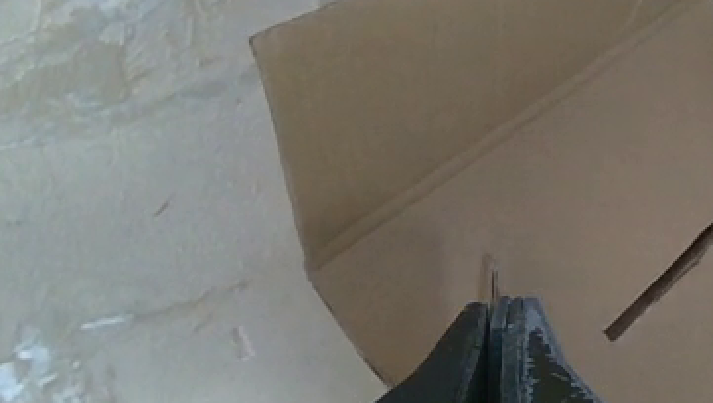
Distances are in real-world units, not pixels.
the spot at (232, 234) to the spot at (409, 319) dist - 6 centimetres.
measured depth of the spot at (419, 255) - 26 centimetres.
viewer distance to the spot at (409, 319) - 26 centimetres.
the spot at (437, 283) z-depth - 26 centimetres.
